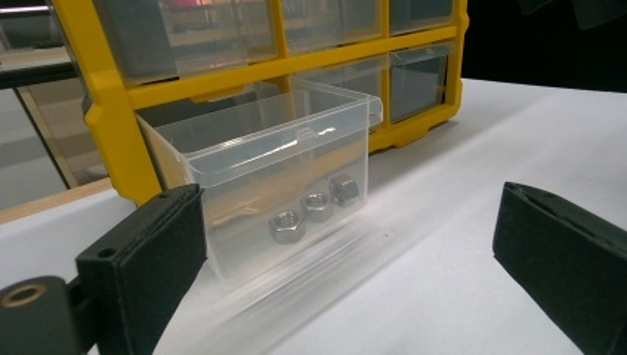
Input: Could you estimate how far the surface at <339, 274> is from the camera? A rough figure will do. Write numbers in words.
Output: Twenty-one centimetres.
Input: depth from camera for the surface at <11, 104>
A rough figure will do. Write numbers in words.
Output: One hundred eleven centimetres.
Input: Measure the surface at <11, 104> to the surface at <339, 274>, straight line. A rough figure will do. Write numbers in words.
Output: One hundred forty-three centimetres.
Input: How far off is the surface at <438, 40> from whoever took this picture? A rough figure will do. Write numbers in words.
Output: Thirty-six centimetres.
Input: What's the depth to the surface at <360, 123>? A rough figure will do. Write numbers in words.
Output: Nineteen centimetres.
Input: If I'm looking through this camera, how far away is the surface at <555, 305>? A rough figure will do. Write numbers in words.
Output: Seven centimetres.
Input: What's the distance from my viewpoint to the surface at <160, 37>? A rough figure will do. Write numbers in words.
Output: Twenty centimetres.
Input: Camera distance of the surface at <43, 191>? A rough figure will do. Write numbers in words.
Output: One hundred twenty-two centimetres.
